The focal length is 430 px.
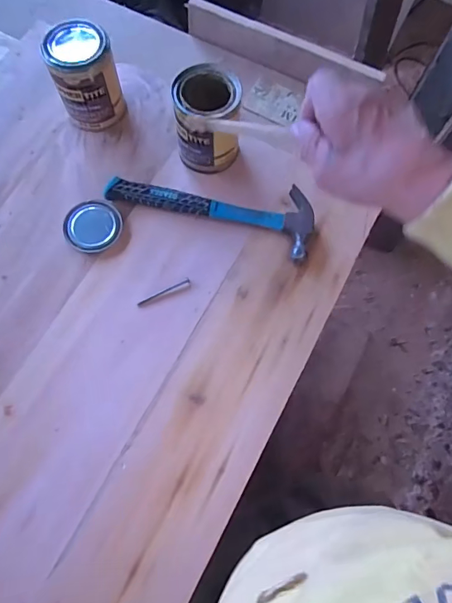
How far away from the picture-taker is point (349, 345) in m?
1.410

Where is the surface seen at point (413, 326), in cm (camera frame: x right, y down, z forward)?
(60.9, 8.2, 137.9)

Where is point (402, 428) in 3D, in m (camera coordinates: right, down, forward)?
(0.527, 0.378, 1.269)

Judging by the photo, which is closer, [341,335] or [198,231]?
[198,231]

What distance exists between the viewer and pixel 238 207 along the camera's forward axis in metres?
0.562

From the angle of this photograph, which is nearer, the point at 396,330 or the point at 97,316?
the point at 97,316

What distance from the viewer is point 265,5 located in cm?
193.1

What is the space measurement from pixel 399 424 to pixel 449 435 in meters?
0.133

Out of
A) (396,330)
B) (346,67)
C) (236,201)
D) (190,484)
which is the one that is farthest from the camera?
(396,330)

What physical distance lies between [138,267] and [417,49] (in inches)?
75.75

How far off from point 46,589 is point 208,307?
1.126ft

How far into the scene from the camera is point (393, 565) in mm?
262

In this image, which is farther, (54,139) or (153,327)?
(54,139)

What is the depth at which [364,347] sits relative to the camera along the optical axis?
4.502 ft

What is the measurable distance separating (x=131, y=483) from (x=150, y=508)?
0.108 feet

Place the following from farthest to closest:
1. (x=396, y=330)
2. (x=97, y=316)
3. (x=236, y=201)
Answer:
(x=396, y=330), (x=236, y=201), (x=97, y=316)

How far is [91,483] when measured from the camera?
461mm

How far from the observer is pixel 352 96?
0.321 meters

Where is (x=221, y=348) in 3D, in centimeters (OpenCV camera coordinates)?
(-0.6, 5.6, 51.6)

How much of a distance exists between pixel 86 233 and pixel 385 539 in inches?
18.39

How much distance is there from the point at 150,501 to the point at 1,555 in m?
0.161

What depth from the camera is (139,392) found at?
49.5 centimetres

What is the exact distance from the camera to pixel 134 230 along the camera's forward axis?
1.843 ft
